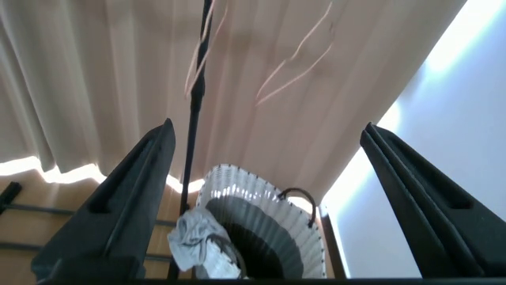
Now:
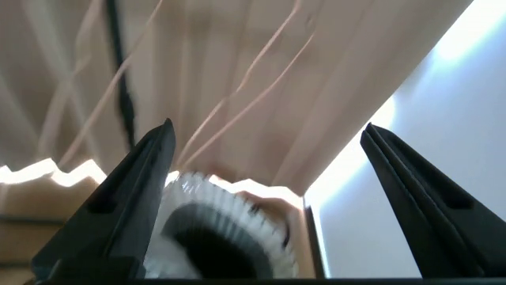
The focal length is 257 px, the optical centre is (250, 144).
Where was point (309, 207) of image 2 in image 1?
[327, 217]
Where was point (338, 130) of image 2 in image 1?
[350, 138]
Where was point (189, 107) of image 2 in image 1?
[222, 115]
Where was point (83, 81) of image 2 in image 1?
[142, 88]
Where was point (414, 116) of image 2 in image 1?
[416, 119]
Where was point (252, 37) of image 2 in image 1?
[279, 55]
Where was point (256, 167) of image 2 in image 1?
[277, 175]
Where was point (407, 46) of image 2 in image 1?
[404, 62]
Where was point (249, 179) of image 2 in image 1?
hidden
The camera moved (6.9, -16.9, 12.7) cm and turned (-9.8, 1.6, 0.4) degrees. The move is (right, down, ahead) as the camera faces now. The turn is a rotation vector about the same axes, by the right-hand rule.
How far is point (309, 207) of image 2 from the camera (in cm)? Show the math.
In image 1: (327, 217)
Lens distortion: small
Corrected for the turn = (327, 217) rotated by (9.8, -1.6, -0.4) degrees = (317, 170)
Shift in y = 170 − 207 = -37 px
Pixels from centre = 170 − 144 = 26 px
Depth = (focal length × move down − pixels from centre × move ahead) ÷ shift = (257 × (-16.9) − 26 × 12.7) ÷ (-37) = (-4343.3 − 330.2) ÷ (-37) = -4673.5 ÷ (-37) = 126.3 cm
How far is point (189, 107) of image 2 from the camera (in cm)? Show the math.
In image 1: (222, 115)
Lens distortion: small
Corrected for the turn = (222, 115) rotated by (9.8, -1.6, -0.4) degrees = (213, 69)
Shift in y = 69 − 107 = -38 px
Pixels from centre = 69 − 144 = -75 px
Depth = (focal length × move down − pixels from centre × move ahead) ÷ shift = (257 × (-16.9) − (-75) × 12.7) ÷ (-38) = (-4343.3 − (-952.5)) ÷ (-38) = -3390.8 ÷ (-38) = 89.2 cm
